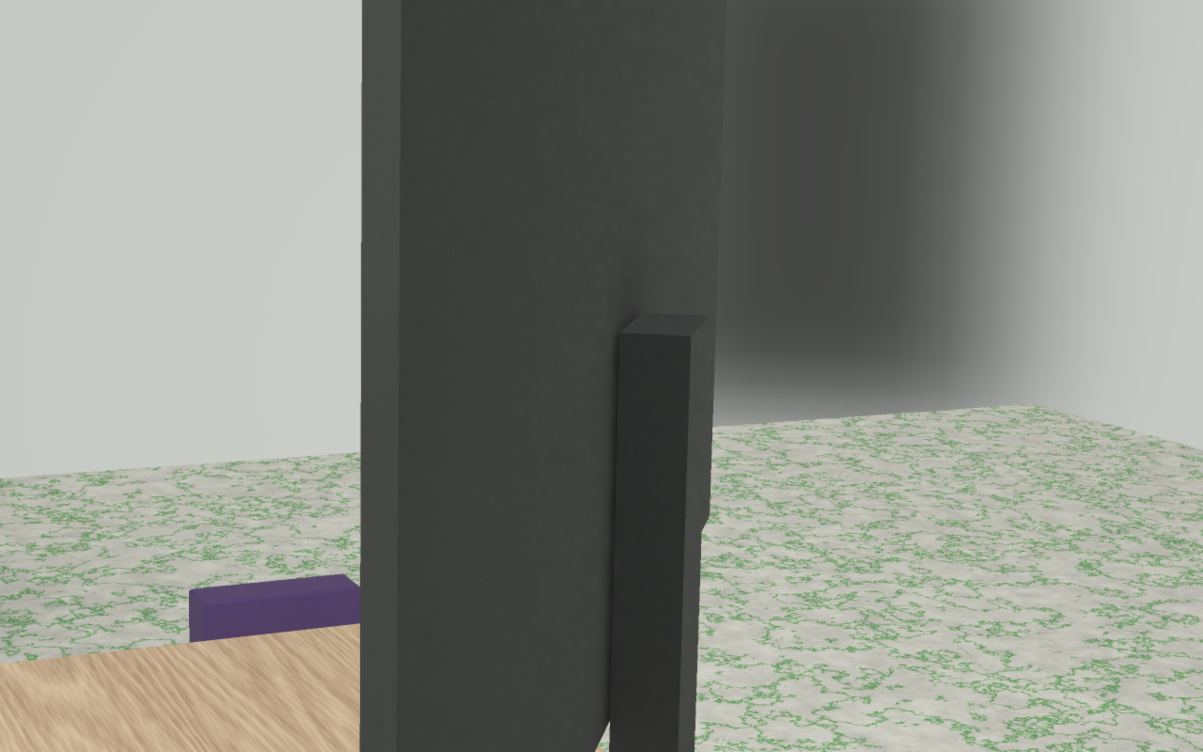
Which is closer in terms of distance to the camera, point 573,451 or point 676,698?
point 573,451

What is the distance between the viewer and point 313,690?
1145 millimetres

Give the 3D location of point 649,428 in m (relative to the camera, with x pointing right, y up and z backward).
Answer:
(0.017, -0.018, -0.677)

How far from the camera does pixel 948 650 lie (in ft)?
12.617

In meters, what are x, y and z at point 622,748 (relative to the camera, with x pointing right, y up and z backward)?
(0.008, -0.134, -0.697)

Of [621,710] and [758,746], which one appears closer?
[621,710]

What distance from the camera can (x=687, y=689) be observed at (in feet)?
2.344

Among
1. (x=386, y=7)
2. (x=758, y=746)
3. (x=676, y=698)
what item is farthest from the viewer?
(x=758, y=746)

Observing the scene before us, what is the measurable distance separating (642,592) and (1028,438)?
5509mm

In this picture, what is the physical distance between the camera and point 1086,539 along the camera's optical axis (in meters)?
4.777

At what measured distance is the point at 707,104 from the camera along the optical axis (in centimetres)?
91.7

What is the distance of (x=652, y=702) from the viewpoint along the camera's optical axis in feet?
2.272

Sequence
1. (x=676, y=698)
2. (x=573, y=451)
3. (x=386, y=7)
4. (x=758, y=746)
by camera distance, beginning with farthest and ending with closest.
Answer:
(x=758, y=746)
(x=676, y=698)
(x=573, y=451)
(x=386, y=7)

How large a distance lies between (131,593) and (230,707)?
10.205 ft

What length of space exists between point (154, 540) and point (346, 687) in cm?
351.8

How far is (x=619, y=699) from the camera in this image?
69.4 cm

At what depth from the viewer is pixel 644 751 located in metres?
0.696

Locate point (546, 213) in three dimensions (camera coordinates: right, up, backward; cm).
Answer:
(-1.5, 4.5, -53.9)

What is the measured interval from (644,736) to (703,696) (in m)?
2.887

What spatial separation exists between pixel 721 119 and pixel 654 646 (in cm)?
37.3

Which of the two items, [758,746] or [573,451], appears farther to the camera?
[758,746]

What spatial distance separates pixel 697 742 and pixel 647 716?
8.731 feet

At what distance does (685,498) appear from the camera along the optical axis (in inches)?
26.71
